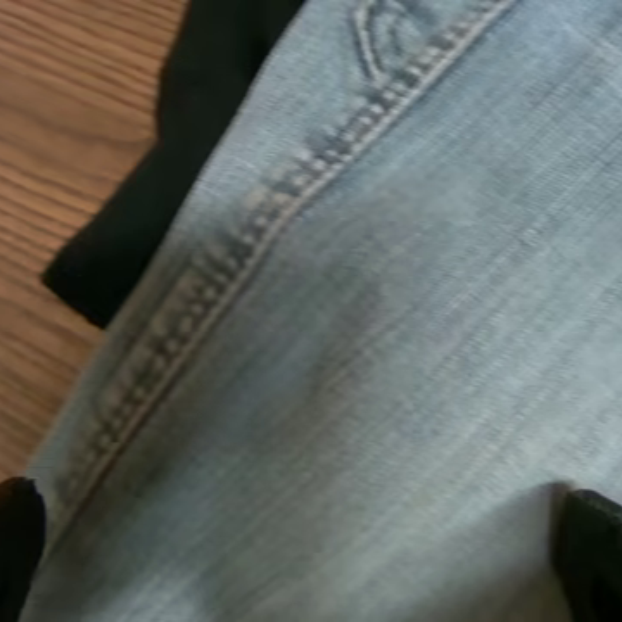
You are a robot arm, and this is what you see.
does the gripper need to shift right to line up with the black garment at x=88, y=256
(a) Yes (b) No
(b)
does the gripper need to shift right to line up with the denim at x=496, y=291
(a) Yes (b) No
(a)
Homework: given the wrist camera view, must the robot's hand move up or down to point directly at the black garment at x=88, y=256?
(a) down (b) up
(b)
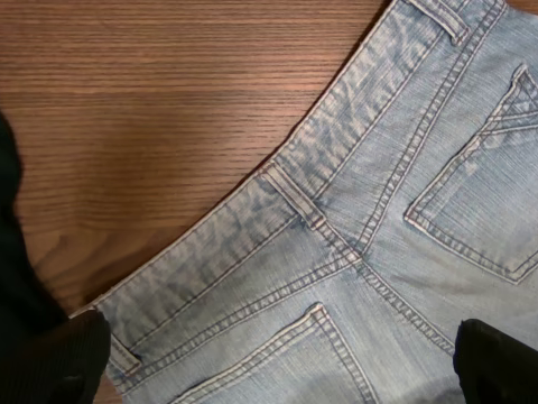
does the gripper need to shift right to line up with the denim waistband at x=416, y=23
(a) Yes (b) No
(a)
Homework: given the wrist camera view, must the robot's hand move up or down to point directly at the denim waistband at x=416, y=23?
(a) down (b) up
(b)
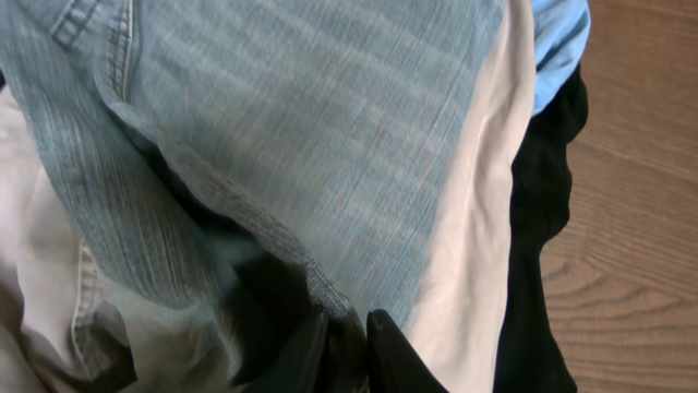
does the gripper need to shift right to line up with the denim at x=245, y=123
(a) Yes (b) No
(b)
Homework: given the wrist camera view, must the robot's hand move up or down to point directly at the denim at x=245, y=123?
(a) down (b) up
(b)
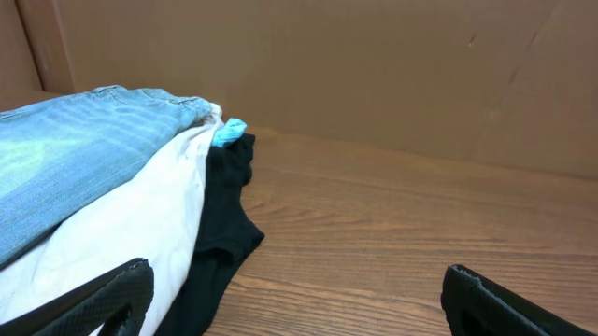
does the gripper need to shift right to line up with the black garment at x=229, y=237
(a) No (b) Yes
(a)
